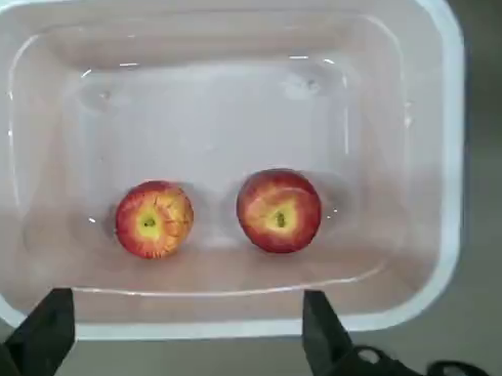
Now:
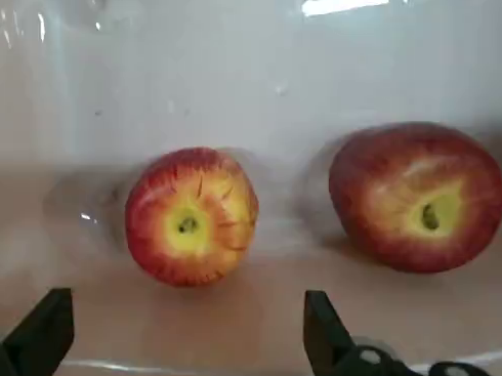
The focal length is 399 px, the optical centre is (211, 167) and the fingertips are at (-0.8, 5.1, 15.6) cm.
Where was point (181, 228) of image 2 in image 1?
[145, 224]
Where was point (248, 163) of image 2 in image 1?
[190, 191]
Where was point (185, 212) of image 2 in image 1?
[148, 215]
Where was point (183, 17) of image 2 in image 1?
[155, 106]
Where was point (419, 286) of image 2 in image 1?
[281, 262]
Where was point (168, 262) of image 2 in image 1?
[138, 243]
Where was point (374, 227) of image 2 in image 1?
[250, 226]
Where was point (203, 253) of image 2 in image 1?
[157, 238]
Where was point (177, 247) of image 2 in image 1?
[143, 234]
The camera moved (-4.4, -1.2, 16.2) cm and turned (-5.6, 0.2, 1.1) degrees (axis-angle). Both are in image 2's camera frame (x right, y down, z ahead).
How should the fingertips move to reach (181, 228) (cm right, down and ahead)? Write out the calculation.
Same point in image 1: (145, 224)
Lens distortion: small
Corrected for the turn = (145, 224) rotated by (5.6, -0.2, -1.1) degrees = (145, 186)
Shift in y = 186 - 228 = -42 px
Pixels from centre = 186 - 167 = 19 px
Depth = (focal length * move down - pixels from centre * move ahead) / shift = (399 * (-1.2) - 19 * 16.2) / (-42) = (-478.8 - 307.8) / (-42) = -786.6 / (-42) = 18.7 cm
Right of the camera = (x - centre x) * depth / focal length = (181 - 211) * 18.7 / 399 = -1.4 cm
Down from the camera = (y - centre y) * depth / focal length = (228 - 167) * 18.7 / 399 = 2.9 cm
Offset = (right, down, depth) - fingertips = (-1.4, 2.9, 18.7) - (-0.8, 5.1, 15.6) = (-0.6, -2.2, 3.1) cm
Is that point where the fingertips would close? no
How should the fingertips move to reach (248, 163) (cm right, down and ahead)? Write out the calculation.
Same point in image 1: (190, 191)
Lens distortion: small
Corrected for the turn = (190, 191) rotated by (5.6, -0.2, -1.1) degrees = (189, 152)
Shift in x = 189 - 248 = -59 px
Pixels from centre = 189 - 211 = -22 px
Depth = (focal length * move right - pixels from centre * move ahead) / shift = (399 * (-4.4) - (-22) * 16.2) / (-59) = (-1755.6 - (-356.4)) / (-59) = -1399.2 / (-59) = 23.7 cm
Right of the camera = (x - centre x) * depth / focal length = (248 - 211) * 23.7 / 399 = 2.2 cm
Down from the camera = (y - centre y) * depth / focal length = (163 - 167) * 23.7 / 399 = -0.2 cm
Offset = (right, down, depth) - fingertips = (2.2, -0.2, 23.7) - (-0.8, 5.1, 15.6) = (3.0, -5.3, 8.1) cm
Is that point where the fingertips would close? no
